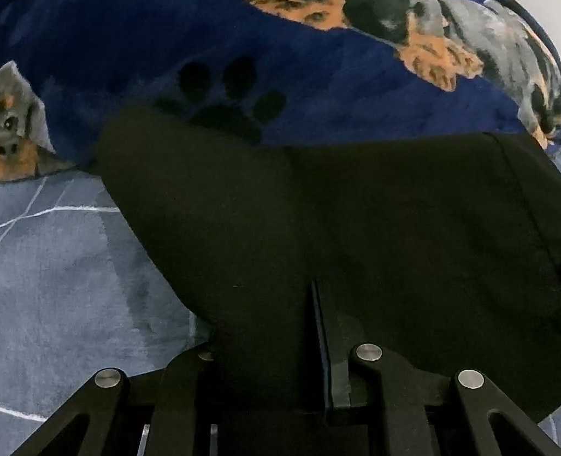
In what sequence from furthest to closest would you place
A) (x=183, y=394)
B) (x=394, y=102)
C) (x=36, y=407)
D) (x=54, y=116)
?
(x=394, y=102)
(x=54, y=116)
(x=36, y=407)
(x=183, y=394)

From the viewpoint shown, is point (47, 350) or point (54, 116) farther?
point (54, 116)

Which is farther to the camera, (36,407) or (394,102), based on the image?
(394,102)

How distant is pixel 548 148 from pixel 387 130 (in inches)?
10.64

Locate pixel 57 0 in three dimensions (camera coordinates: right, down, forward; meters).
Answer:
(-0.160, -0.155, 0.156)

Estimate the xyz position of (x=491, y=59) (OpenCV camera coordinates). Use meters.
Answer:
(0.176, -0.136, 0.212)

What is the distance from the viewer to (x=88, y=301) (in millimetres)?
159

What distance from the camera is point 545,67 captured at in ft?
0.787

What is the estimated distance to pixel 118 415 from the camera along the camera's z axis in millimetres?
61

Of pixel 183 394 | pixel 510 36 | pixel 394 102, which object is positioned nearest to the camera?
pixel 183 394

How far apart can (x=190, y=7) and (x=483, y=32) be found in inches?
9.61

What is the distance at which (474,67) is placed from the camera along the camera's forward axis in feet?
0.680

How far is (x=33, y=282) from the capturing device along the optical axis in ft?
0.501

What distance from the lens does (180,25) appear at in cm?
16.2

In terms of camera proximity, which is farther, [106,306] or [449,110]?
[449,110]

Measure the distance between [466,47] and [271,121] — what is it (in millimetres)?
171

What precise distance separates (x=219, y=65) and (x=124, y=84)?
0.057 meters

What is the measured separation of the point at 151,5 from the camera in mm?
158

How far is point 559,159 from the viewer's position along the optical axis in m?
0.366

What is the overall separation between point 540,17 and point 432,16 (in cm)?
33.6

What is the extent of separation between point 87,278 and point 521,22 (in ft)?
1.589

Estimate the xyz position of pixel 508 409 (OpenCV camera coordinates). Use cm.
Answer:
(5.1, 4.3, 5.5)

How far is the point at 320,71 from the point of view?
0.185 metres
